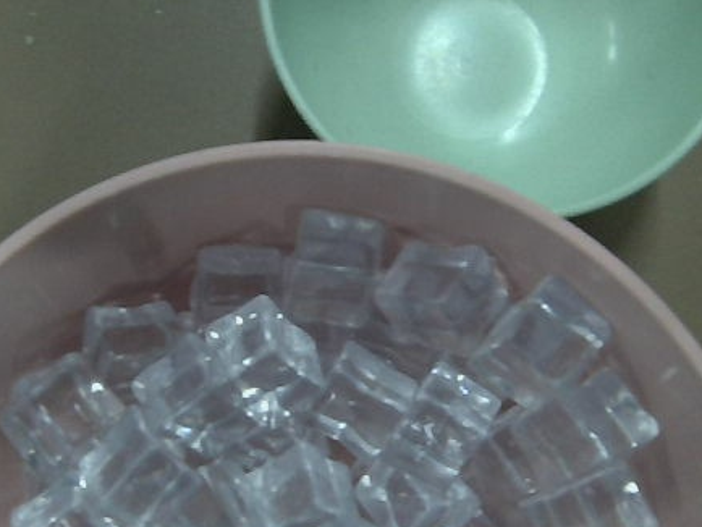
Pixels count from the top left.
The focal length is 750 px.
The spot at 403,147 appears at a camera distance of 25 cm.
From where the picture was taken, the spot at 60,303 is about 18 cm away.
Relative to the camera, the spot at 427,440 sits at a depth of 20 cm.
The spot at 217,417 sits 19 cm from the camera.
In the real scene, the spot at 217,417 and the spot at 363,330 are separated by 4 cm, point to point.
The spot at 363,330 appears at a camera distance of 20 cm.
